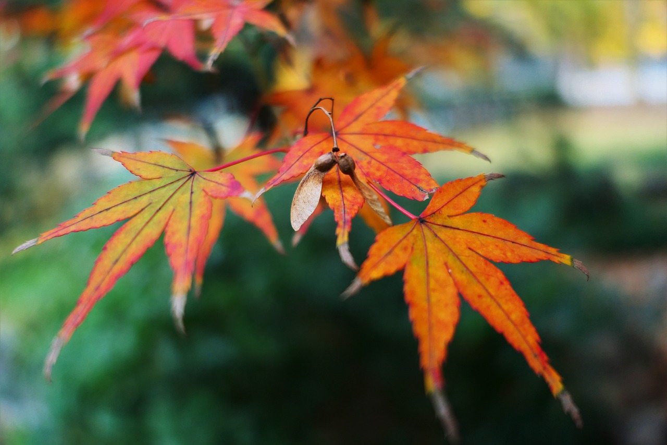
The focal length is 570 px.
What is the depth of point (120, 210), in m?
0.114
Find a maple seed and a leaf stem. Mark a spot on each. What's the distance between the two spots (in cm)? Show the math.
Maple seed: pixel (310, 190), depth ≈ 10.7 cm
Leaf stem: pixel (247, 159), depth ≈ 11.6 cm
Difference in the image plane ≈ 1.5 cm
Depth difference = 11.6 - 10.7 = 0.9 cm
Distance = √(difference in the image plane² + depth difference²) = √(1.5² + 0.9²) = 1.7 cm
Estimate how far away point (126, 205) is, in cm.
11.5
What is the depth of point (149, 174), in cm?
11.8
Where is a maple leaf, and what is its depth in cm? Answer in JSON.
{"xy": [464, 272], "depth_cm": 10.9}
